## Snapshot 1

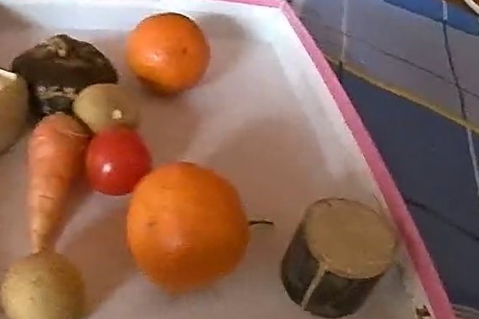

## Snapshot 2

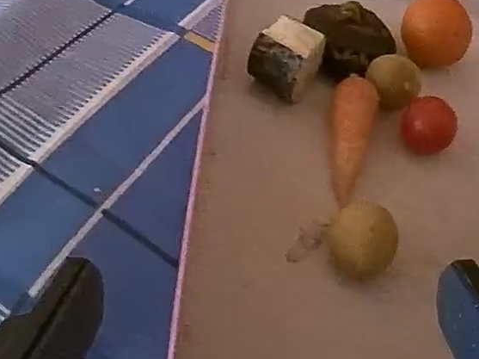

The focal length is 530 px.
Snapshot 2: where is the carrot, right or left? right
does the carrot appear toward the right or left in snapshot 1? left
